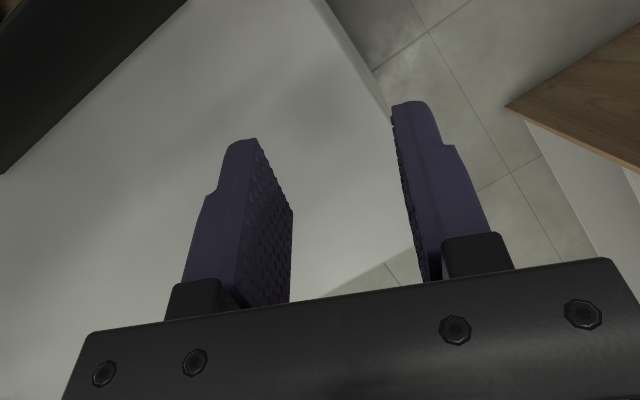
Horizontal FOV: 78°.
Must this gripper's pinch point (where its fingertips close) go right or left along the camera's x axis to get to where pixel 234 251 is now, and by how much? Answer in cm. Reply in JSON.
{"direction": "left", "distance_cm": 2.5}

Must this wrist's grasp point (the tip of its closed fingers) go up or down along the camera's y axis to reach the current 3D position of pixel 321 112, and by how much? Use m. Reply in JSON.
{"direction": "up", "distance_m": 0.048}

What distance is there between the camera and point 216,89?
269mm

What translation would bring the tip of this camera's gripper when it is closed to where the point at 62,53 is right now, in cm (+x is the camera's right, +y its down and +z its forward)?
(-13.6, -6.3, 7.0)

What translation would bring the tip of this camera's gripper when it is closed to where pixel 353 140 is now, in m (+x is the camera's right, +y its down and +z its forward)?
(0.018, -0.030, 0.142)

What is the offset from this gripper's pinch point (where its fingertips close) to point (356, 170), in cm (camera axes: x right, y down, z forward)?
(2.1, -1.0, 14.9)

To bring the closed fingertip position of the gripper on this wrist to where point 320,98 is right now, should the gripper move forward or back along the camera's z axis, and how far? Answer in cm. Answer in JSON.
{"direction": "forward", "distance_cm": 13.3}

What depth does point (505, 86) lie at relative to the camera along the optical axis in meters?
1.13

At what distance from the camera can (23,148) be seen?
0.29m

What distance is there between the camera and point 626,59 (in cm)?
90.6

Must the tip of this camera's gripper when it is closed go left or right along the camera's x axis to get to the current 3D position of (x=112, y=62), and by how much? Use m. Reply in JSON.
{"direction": "left", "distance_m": 0.140}

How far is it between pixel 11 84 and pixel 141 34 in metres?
0.08

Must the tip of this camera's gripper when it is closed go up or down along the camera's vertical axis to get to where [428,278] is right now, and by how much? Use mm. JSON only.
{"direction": "down", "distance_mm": 29}

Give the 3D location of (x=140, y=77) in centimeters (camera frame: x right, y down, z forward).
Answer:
(-12.3, -8.4, 27.1)

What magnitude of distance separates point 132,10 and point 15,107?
8.6 centimetres

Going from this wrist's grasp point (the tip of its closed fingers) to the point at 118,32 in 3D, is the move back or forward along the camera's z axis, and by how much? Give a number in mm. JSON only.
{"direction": "forward", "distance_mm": 92}

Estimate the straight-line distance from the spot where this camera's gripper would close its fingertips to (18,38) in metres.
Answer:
0.15

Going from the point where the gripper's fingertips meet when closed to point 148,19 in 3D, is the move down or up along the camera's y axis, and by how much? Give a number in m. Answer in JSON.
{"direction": "up", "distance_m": 0.096}

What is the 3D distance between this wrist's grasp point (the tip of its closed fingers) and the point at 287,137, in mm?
152

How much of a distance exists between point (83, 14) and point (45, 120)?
0.394 ft
